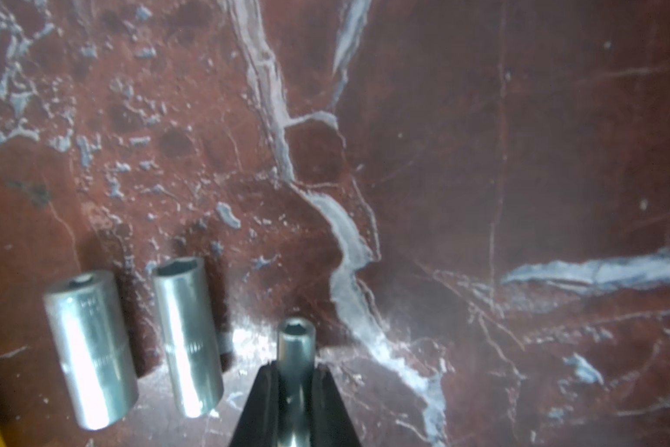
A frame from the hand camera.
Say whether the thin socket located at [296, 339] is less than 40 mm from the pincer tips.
Yes.
